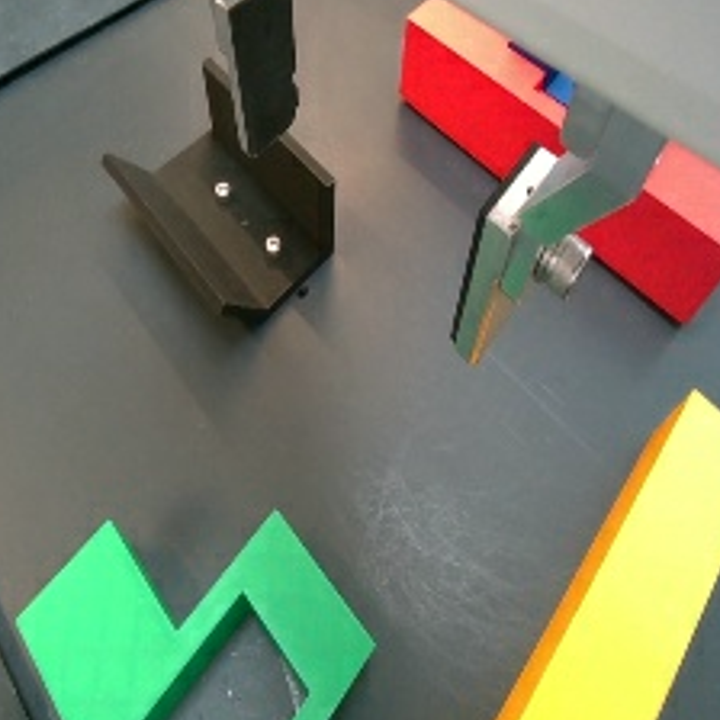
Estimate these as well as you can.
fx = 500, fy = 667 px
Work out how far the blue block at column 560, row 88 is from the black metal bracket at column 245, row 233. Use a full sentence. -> Going straight from the blue block at column 560, row 88 to the black metal bracket at column 245, row 233 covers 22.2 centimetres.
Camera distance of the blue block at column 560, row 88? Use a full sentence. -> The blue block at column 560, row 88 is at a depth of 33.4 centimetres.
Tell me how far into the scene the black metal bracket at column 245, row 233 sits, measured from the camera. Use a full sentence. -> The depth at the black metal bracket at column 245, row 233 is 32.4 centimetres.
